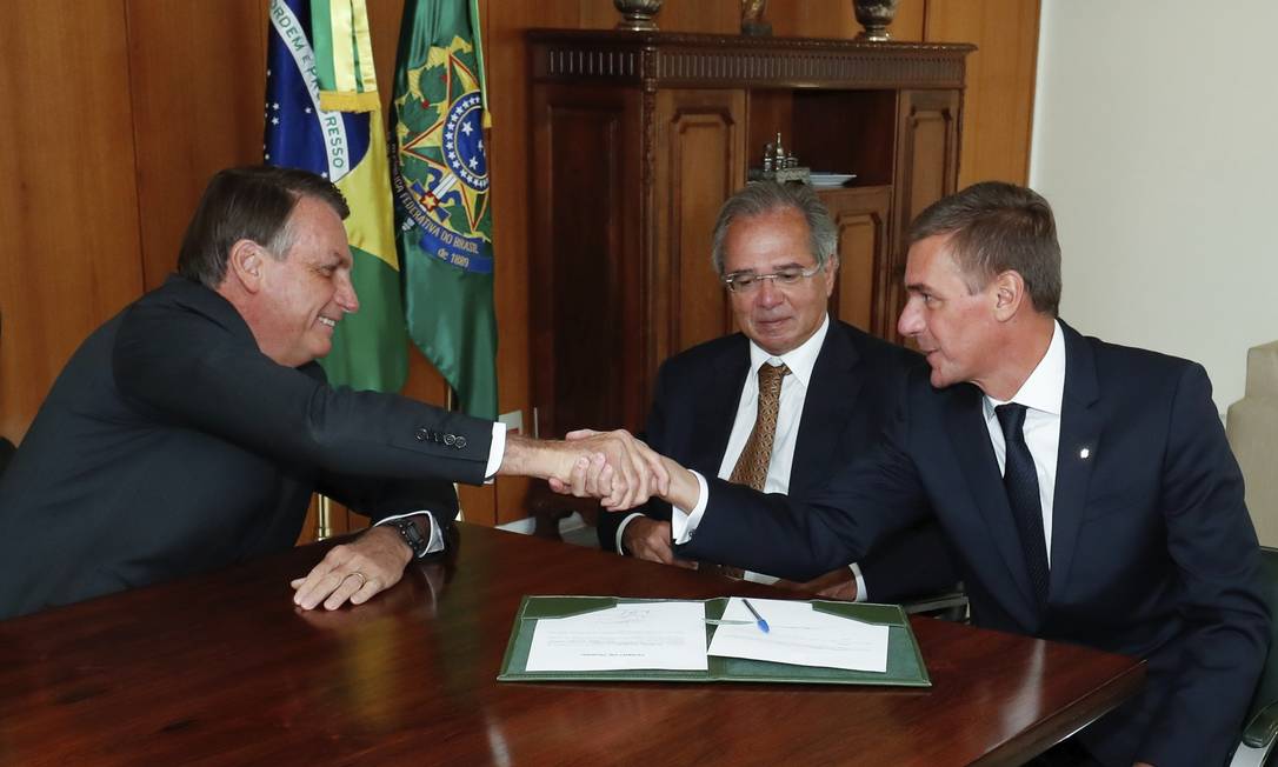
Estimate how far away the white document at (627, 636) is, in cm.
194.3
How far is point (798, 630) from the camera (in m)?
1.945
